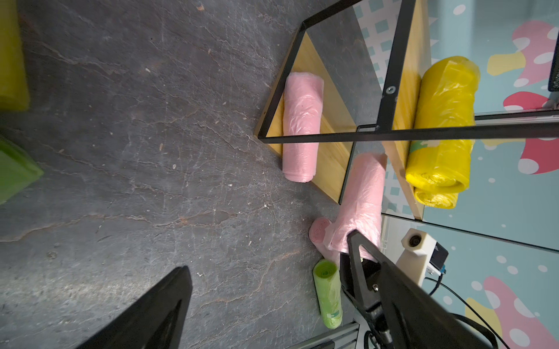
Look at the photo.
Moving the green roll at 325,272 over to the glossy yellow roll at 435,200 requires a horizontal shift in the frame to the right.
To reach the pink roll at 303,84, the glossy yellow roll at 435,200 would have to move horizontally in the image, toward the left.
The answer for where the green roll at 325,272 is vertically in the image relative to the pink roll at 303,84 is down.
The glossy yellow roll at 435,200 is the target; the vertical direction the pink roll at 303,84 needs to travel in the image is down.
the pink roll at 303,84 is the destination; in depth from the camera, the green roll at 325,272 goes closer
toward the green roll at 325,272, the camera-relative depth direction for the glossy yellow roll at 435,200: farther
